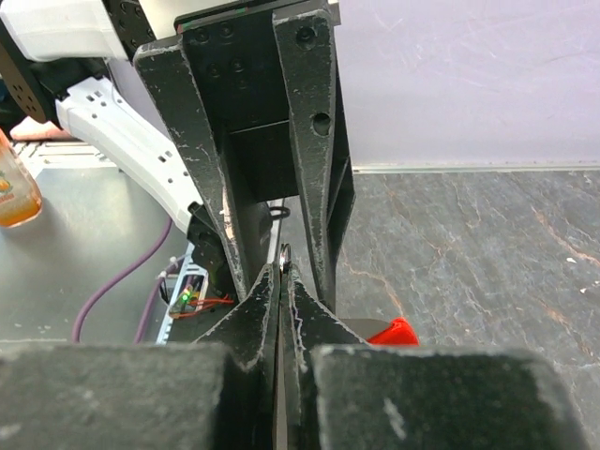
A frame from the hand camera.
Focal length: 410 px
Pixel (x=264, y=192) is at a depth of 22.1 centimeters.
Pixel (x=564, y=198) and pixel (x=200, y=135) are 61.4 centimeters apart.
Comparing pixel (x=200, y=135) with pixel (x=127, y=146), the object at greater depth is pixel (x=127, y=146).
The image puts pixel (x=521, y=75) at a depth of 62.7 centimeters.
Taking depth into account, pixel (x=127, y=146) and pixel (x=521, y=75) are 57.9 centimeters apart.
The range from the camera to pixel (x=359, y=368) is 3.3 centimeters.
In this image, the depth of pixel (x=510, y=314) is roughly 47.7 centimeters.
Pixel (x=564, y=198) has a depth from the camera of 60.5 centimeters.
